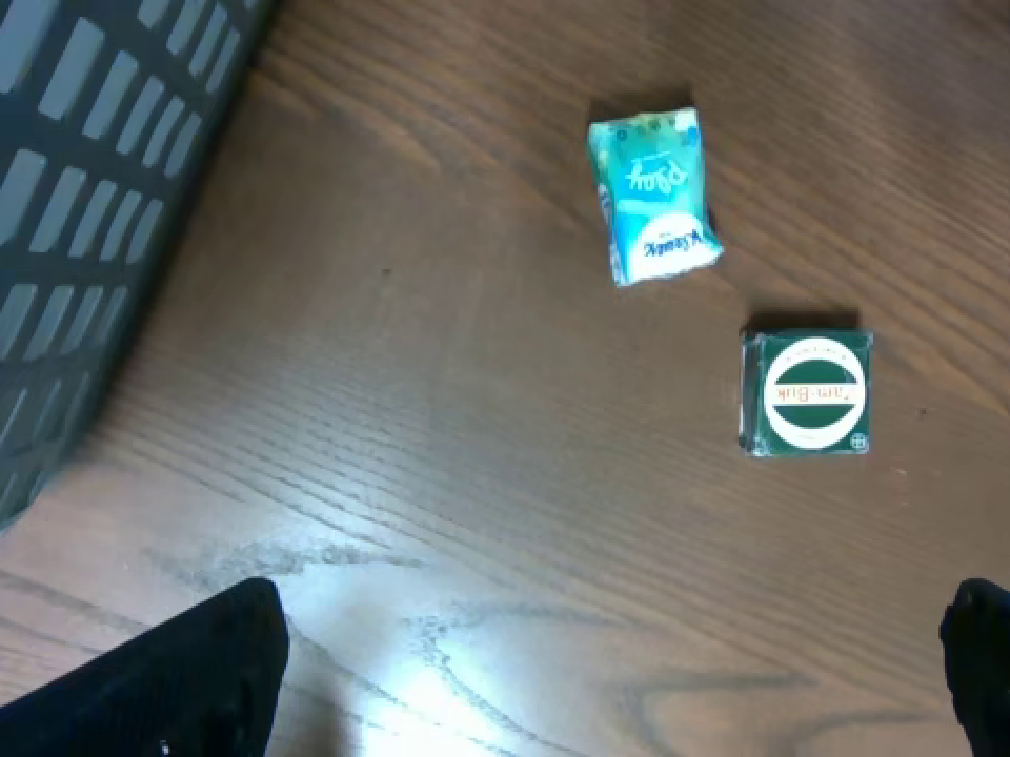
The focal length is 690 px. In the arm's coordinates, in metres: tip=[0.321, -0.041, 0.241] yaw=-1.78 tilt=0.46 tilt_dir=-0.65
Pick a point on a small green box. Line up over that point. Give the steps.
Small green box: at (806, 366)
Going straight down, the gripper lands at: (500, 425)
Gap right in the image ≈ 0.150 m
Gap up in the image ≈ 0.032 m
Image right, in the arm's axes = (cos(yaw), sin(yaw)) = (cos(-1.78), sin(-1.78)) = (-0.208, -0.978)
Image up, in the arm's axes = (-sin(yaw), cos(yaw)) = (0.978, -0.208)
Move = gap right × image right + gap up × image up = 0.150 × (-0.208, -0.978) + 0.032 × (0.978, -0.208) = (0.000, -0.153) m
New position = tip + move = (0.321, -0.041) + (0.000, -0.153) = (0.321, -0.194) m
Distance to move = √(0.000² + (-0.153)²) = 0.153 m
Already lined up (within 0.02 m)? 0.153 ≥ 0.02, so no
